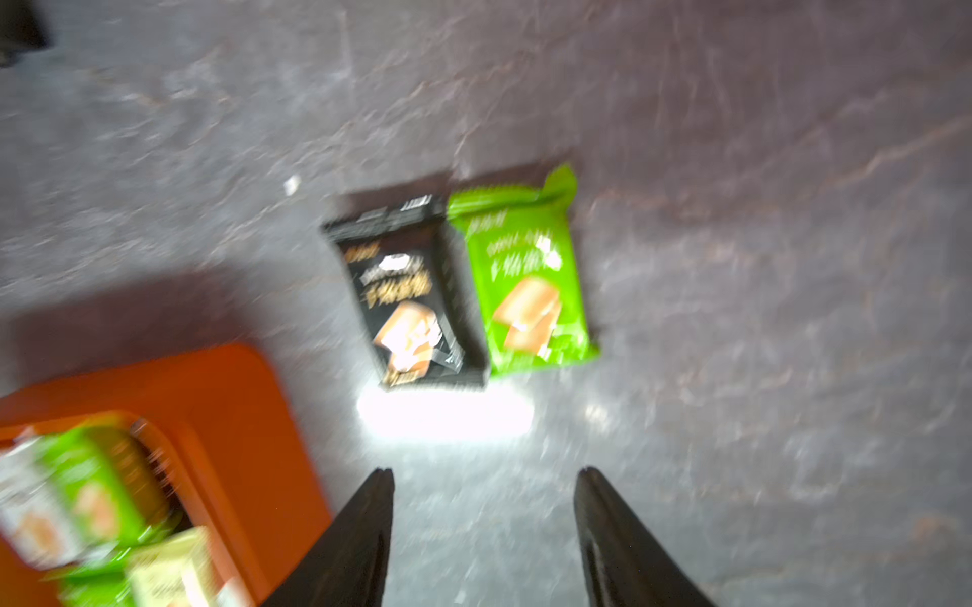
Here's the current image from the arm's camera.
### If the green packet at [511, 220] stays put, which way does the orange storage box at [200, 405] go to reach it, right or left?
right

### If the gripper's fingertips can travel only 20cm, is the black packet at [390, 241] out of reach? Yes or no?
no

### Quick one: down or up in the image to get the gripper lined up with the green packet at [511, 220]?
up

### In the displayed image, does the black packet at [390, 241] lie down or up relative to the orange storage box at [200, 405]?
up

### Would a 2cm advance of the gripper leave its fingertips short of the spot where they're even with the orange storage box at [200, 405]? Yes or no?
yes

